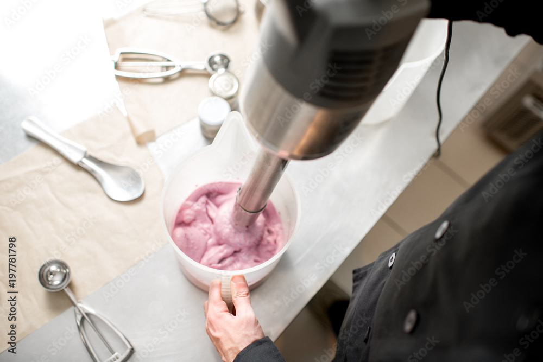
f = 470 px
Along whichever side is longest, how long is the small jar with white lid at x=212, y=115? Answer in a sentence.
=> From one end to the other, the small jar with white lid at x=212, y=115 is roughly 3.0 inches.
Let's figure out how wide the blender stainless steel shaft at x=258, y=189 is. Answer in a sentence.
=> A gripper closing on the blender stainless steel shaft at x=258, y=189 needs an opening of about 1.4 inches.
I'd like the real length of the stainless steel spoon at x=100, y=169, please. Answer in a sentence.
=> The true length of the stainless steel spoon at x=100, y=169, not its pixel size, is 9.5 inches.
Depth of the blender stainless steel shaft at x=258, y=189 from the viewer? Answer in a sentence.
=> The depth of the blender stainless steel shaft at x=258, y=189 is 23.4 inches.
